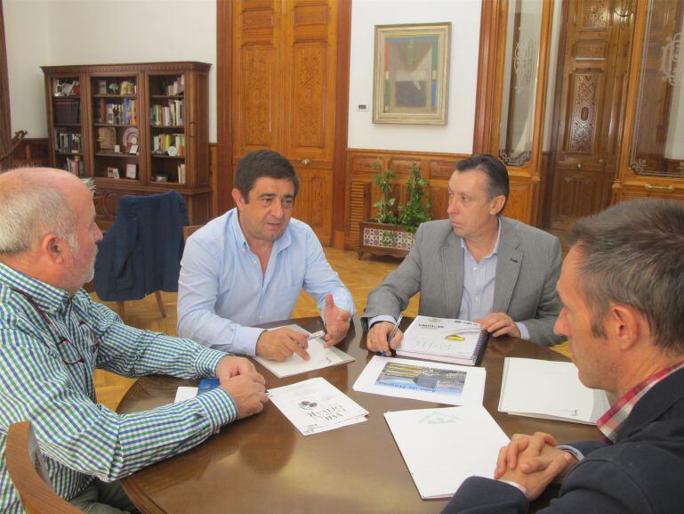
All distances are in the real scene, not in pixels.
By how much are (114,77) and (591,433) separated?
771 cm

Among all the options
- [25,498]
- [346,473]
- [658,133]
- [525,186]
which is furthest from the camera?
[525,186]

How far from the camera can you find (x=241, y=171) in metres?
2.22

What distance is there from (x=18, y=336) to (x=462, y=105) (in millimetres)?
5734

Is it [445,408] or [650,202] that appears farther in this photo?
[445,408]

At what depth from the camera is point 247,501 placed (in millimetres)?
1013

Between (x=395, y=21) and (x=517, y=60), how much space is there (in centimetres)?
141

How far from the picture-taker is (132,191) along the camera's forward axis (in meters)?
7.56

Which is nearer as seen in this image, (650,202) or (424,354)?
(650,202)

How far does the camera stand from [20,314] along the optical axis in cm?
114

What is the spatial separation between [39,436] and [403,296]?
1.50 m

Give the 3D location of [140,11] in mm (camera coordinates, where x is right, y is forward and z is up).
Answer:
(-2636, 7549, 3220)

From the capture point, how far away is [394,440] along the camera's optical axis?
4.03 ft

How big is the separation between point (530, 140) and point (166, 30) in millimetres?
4831

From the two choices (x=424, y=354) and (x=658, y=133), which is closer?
(x=424, y=354)

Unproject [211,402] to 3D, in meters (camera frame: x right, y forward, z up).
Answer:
(-0.28, 1.25, -0.31)

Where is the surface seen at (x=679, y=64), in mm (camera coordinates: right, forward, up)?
(2795, 4756, 1589)

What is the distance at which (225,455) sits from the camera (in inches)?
45.8

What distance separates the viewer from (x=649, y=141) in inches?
193

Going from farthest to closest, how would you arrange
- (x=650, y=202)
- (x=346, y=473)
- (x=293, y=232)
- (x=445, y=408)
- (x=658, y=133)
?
(x=658, y=133)
(x=293, y=232)
(x=445, y=408)
(x=346, y=473)
(x=650, y=202)

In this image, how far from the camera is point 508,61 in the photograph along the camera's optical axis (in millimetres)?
5881

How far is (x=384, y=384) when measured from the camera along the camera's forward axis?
1.52m

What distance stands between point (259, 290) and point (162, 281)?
2.22m
